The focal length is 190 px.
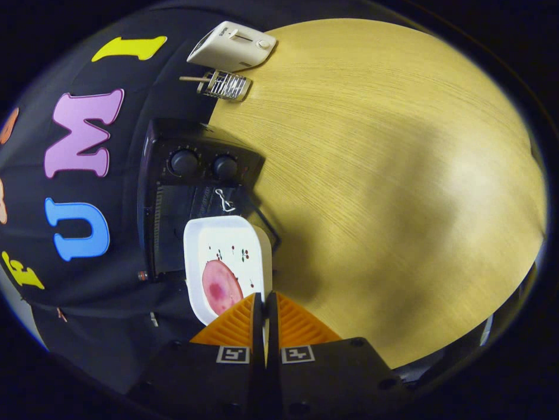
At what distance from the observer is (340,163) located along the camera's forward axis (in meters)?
0.229

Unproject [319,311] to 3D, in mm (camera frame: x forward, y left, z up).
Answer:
(235, -60, -168)

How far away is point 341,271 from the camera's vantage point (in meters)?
0.224

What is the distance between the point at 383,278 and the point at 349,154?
0.177m

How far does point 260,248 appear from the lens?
0.438 feet

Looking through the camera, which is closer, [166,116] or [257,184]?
[257,184]

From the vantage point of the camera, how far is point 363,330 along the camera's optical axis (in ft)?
0.616

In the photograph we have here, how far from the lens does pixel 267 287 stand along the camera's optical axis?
0.433 ft

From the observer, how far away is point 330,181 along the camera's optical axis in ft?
0.788

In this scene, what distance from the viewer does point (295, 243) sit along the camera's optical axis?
0.901 ft

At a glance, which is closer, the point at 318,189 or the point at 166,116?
the point at 318,189

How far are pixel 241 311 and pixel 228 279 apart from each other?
74mm

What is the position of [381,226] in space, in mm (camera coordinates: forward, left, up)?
(192, -115, -21)

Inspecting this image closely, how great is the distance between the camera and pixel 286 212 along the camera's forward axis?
29.1 centimetres

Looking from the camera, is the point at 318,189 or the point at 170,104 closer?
the point at 318,189

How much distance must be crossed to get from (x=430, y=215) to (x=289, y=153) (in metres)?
0.224

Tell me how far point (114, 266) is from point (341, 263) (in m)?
0.972

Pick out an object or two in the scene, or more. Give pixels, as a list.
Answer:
- white rectangular plate (227, 257)
